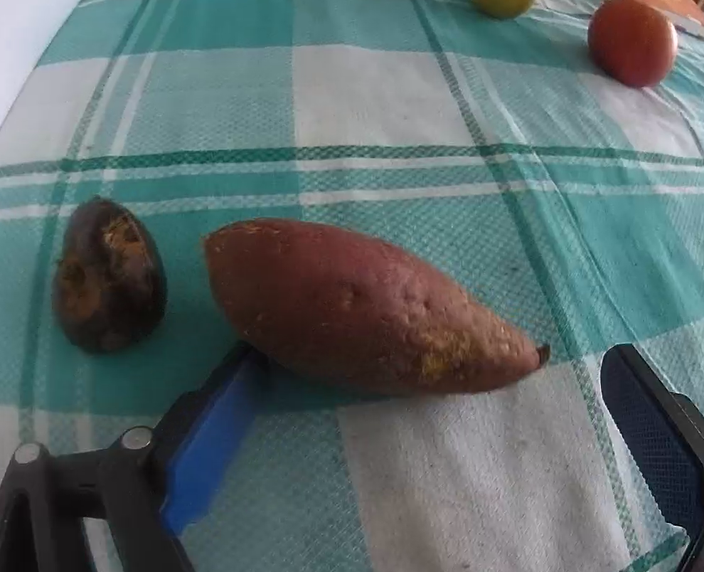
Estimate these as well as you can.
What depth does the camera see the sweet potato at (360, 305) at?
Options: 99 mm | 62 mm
99 mm

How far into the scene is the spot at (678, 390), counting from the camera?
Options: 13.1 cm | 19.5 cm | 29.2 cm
13.1 cm

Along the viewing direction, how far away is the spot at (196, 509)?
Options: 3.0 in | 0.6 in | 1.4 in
3.0 in

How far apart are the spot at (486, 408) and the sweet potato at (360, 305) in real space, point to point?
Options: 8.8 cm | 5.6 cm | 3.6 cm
5.6 cm

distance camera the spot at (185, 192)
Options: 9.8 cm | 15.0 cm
15.0 cm

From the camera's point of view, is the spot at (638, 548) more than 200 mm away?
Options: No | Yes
No

